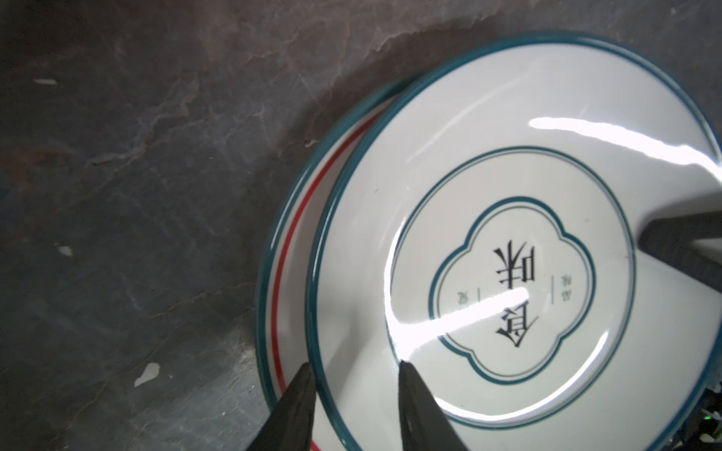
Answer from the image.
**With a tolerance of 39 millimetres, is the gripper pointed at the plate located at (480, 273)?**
No

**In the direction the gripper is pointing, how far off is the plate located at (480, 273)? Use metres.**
0.040 metres

